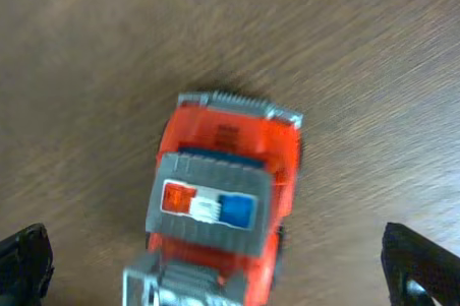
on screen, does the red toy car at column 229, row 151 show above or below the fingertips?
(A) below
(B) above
B
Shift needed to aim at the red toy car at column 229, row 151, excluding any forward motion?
0.8 centimeters right, 1.1 centimeters up.
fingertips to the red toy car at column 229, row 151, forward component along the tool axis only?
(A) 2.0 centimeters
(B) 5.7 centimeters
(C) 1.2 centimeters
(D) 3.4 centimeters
D
